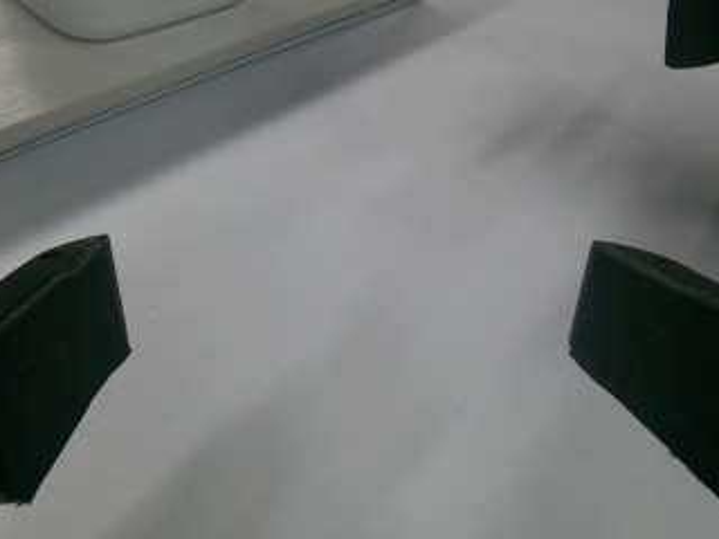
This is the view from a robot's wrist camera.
Distance between the point at (376, 468) and the point at (342, 391) please
(in inches) Answer in a sentence.
=> The segment joining the point at (376, 468) and the point at (342, 391) has a length of 1.0 inches.
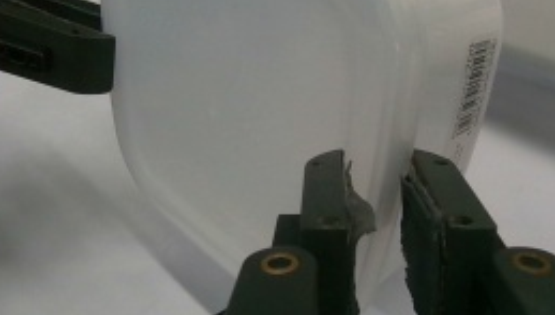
Distance between the point at (506, 110) and the point at (545, 275) please
(in inches) Answer in a sentence.
=> The segment joining the point at (506, 110) and the point at (545, 275) has a length of 7.4 inches.
